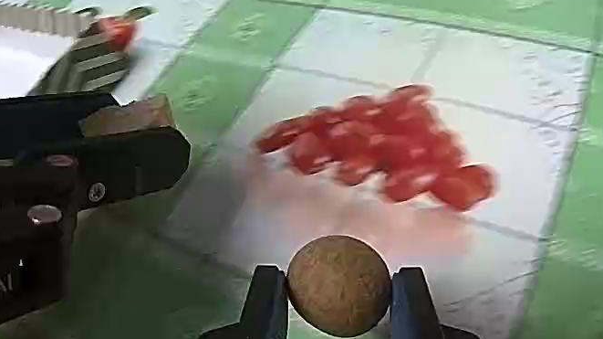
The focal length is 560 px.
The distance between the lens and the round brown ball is 0.11 m.
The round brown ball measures 0.02 m across.
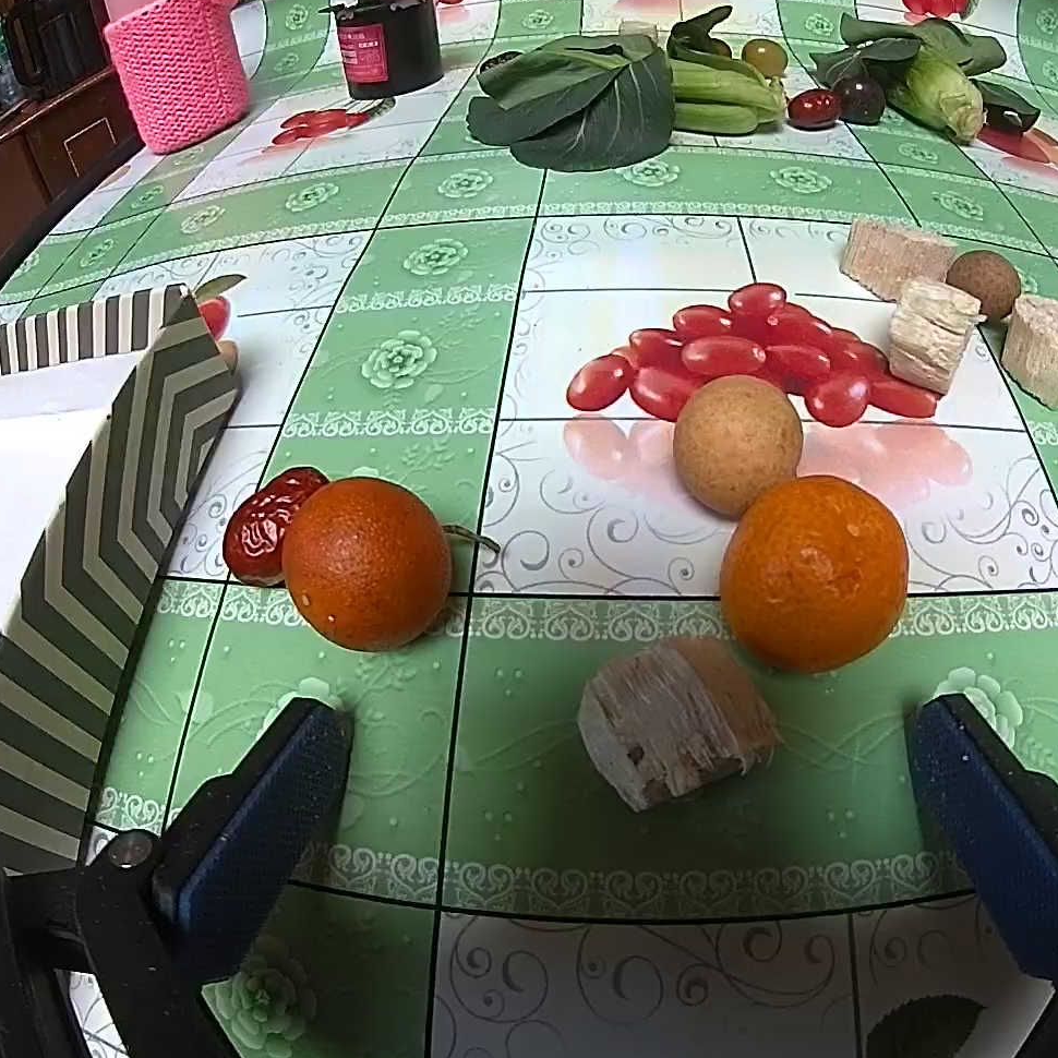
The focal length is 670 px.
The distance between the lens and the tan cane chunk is 0.09 m.
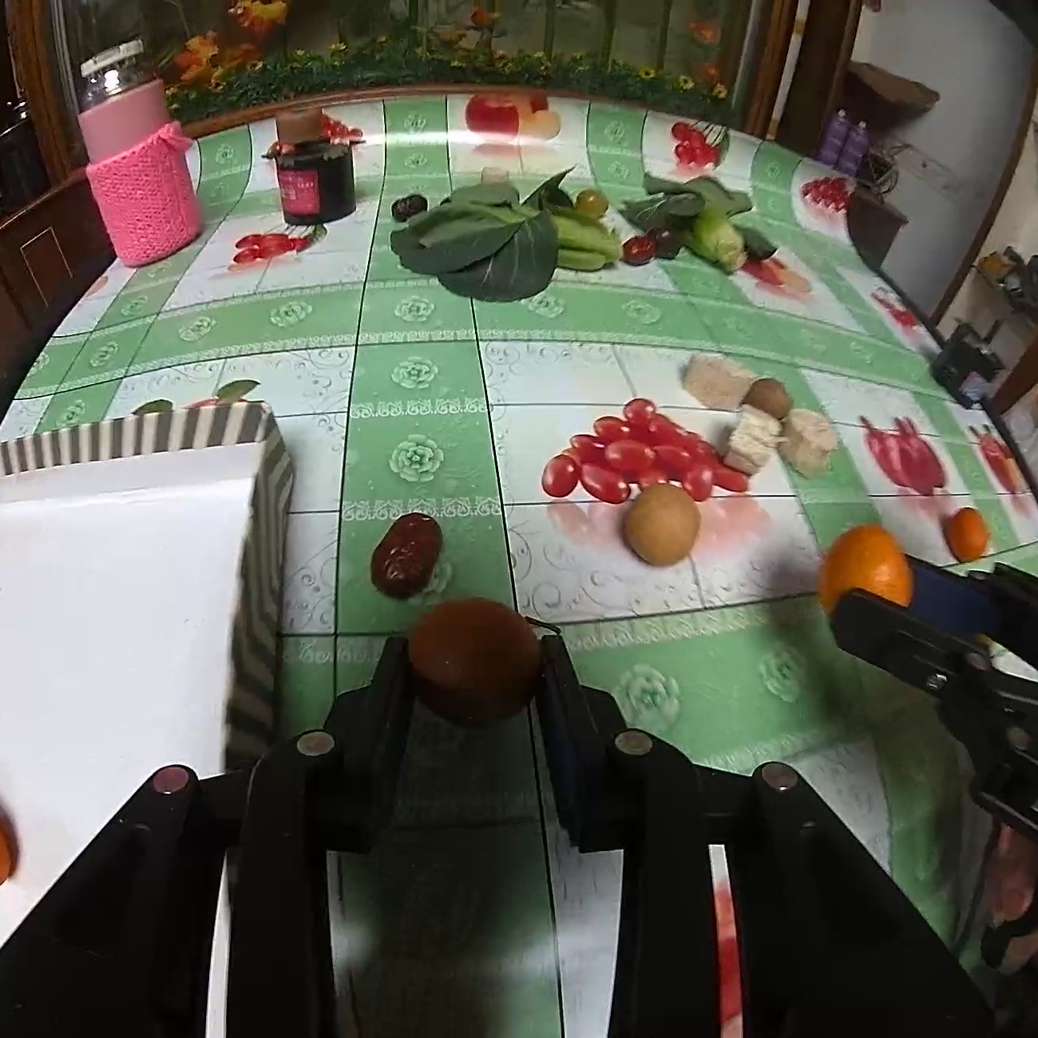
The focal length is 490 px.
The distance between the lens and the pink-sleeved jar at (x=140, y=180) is 0.22 m.
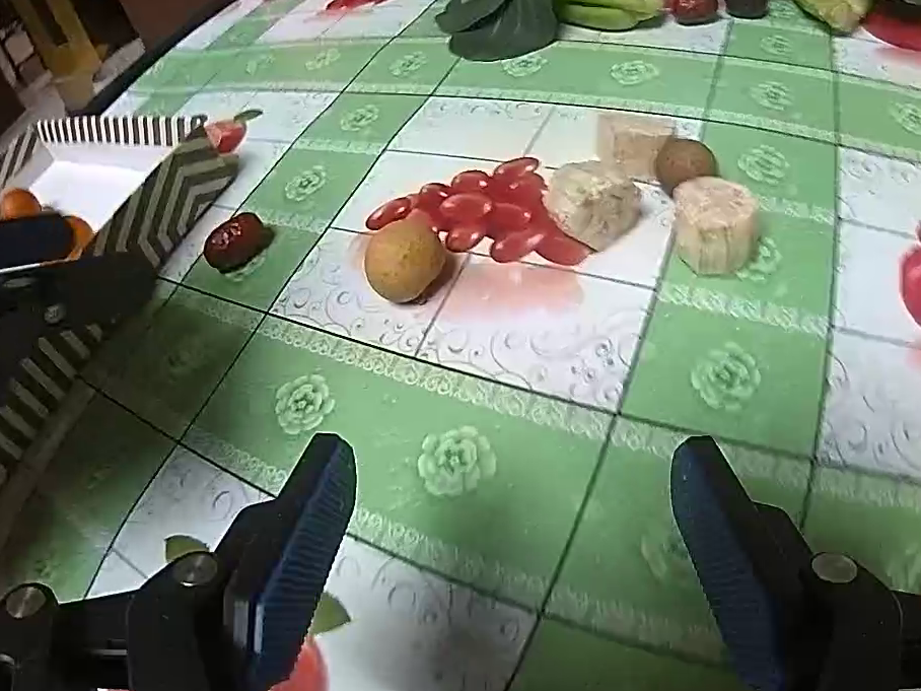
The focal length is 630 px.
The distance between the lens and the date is 0.24 m.
